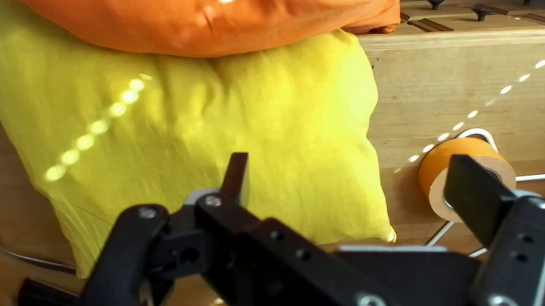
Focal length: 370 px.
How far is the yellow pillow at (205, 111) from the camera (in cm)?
40.6
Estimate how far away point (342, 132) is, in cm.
38.9
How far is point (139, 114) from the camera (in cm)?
36.8
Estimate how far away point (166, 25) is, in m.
0.303
